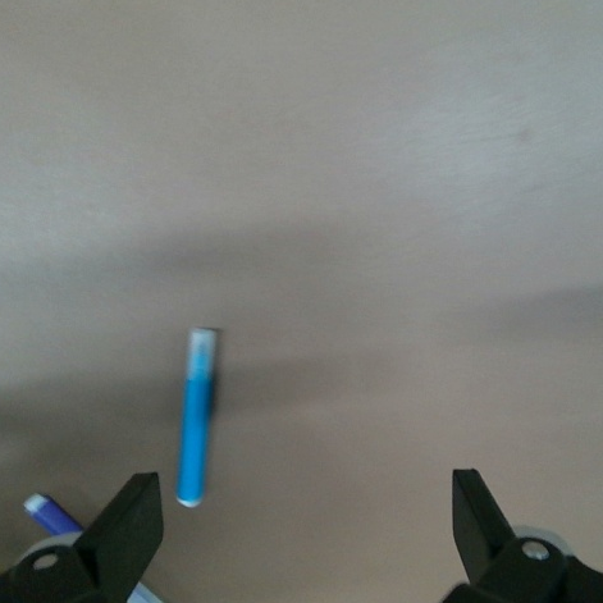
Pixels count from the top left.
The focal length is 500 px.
Prompt: Which way should you move, and how far in each direction, so you point directly at the blue marker at (x=201, y=338)? Answer in cm. Number only. Positive means right and down.
Response: [-8.3, -1.1]

Prompt: Would a 10 centimetres advance of the TCP along its approach vector fall short of the blue marker at (x=201, y=338)? Answer yes or no.
Response: Yes.

